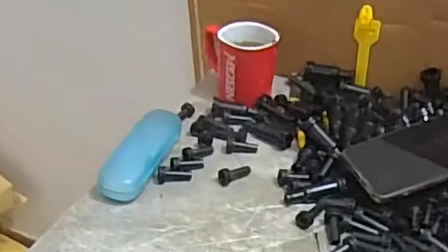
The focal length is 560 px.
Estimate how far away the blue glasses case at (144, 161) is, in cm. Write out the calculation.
Edges: (170, 111), (107, 199)
Real size ≈ 12.2 cm
Apparent size = sqrt((170 - 107)^2 + (199 - 111)^2) = 108 px
Distance from the camera = focal length * real size / apparent size = 560 * 12.2 / 108 = 63.3 cm
